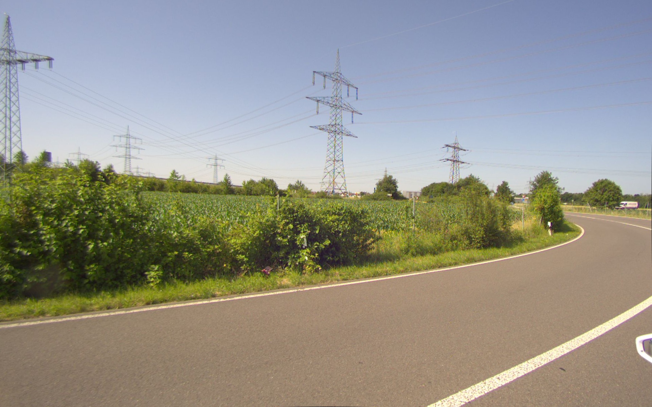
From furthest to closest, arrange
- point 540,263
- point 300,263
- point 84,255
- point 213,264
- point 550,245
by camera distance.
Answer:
point 550,245 → point 540,263 → point 300,263 → point 213,264 → point 84,255

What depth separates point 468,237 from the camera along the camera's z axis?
13418 mm

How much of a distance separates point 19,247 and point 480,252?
1187 centimetres

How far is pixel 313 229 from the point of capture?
8571mm

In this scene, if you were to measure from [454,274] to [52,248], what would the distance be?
8181 millimetres

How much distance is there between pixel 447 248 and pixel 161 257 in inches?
378

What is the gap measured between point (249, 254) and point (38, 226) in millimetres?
3897

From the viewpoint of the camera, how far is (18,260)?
19.4 feet

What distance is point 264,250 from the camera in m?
8.34

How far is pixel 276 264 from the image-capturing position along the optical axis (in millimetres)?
8054

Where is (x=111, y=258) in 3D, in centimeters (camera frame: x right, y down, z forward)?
(-418, 98, 645)

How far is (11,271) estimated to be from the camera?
18.3ft

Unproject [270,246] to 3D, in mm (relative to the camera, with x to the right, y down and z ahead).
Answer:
(-1431, 954, 8296)

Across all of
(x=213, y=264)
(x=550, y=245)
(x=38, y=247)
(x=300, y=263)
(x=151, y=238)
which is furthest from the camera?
(x=550, y=245)

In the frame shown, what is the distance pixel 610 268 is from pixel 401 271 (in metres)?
5.52

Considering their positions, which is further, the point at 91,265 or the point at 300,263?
the point at 300,263

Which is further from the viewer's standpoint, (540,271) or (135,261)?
(540,271)

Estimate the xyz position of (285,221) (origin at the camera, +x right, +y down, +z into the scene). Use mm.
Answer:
(-1097, 385, 8424)

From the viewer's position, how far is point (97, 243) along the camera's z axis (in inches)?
236

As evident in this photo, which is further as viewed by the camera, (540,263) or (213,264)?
(540,263)

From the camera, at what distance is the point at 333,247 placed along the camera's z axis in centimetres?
906

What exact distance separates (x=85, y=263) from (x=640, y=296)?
1027cm

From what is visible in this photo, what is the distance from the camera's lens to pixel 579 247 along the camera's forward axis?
1397 cm
